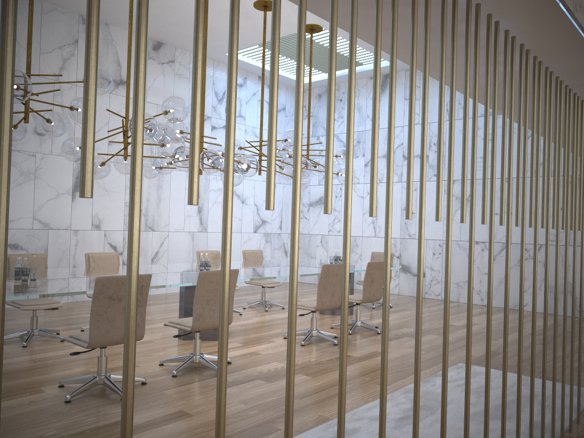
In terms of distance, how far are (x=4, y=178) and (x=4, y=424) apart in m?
3.43

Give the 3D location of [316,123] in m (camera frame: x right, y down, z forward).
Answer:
(0.62, -2.44, 12.92)

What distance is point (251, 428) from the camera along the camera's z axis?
3.56 metres

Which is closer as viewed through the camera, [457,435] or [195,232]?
[457,435]

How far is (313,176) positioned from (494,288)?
518 centimetres

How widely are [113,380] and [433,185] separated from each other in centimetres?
815

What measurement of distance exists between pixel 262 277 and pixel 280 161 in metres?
2.02

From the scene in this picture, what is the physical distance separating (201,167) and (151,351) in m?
2.12

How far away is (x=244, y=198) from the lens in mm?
11775

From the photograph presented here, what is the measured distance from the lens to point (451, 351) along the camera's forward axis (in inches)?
239

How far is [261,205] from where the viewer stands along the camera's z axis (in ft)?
40.0

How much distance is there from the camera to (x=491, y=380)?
16.0ft

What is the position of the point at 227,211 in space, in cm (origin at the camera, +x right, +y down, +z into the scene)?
(-15, -2, 116)

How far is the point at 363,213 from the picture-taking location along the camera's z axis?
11889 mm

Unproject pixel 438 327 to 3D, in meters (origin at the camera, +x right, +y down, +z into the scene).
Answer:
(2.17, 1.61, 7.52)

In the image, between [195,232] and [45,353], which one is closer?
[45,353]

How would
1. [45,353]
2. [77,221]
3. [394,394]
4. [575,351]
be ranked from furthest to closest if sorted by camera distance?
[77,221]
[575,351]
[45,353]
[394,394]

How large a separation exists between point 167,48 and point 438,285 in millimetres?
7362

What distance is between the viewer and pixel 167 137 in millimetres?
5205

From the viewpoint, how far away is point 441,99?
1993mm

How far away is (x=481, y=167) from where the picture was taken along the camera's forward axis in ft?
33.1

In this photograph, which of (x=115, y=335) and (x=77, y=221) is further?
(x=77, y=221)

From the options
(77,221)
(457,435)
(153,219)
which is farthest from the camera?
(153,219)
